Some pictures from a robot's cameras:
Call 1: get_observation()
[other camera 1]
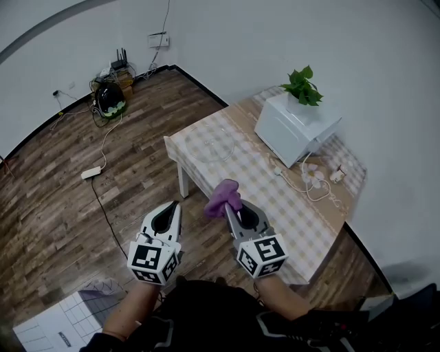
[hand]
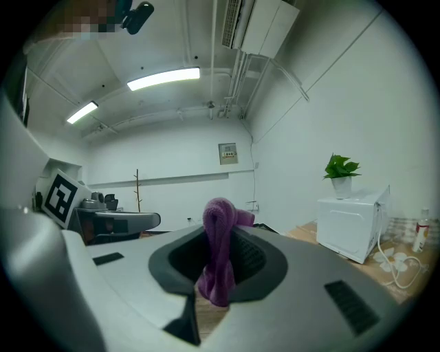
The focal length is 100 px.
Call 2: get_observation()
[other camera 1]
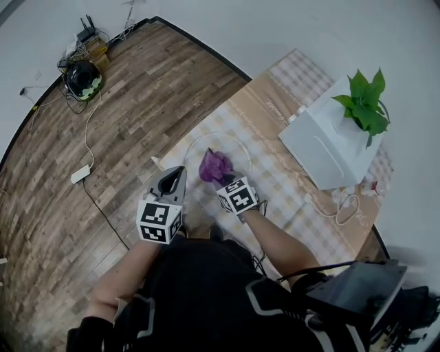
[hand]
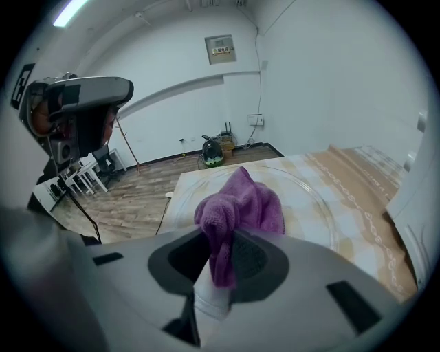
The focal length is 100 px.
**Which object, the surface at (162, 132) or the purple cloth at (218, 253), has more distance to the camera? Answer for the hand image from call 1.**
The surface at (162, 132)

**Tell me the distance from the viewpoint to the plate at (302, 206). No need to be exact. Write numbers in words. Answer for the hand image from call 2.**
Fourteen centimetres

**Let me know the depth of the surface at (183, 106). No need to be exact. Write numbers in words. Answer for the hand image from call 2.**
One hundred seventy-five centimetres

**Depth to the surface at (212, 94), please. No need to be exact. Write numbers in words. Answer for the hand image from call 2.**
One hundred sixty-four centimetres

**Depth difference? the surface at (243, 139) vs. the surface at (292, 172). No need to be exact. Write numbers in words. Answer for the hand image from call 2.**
One hundred eighty-four centimetres

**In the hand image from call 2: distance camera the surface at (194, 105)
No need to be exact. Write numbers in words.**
One hundred seventy-four centimetres

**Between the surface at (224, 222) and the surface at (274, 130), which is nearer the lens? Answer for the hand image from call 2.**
The surface at (224, 222)

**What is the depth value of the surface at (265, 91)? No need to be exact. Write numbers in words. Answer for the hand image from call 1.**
One hundred sixty-two centimetres

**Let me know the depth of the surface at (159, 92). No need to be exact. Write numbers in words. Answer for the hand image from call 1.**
One hundred seventy-three centimetres

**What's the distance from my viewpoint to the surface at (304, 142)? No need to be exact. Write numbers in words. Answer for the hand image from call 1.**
One hundred ten centimetres

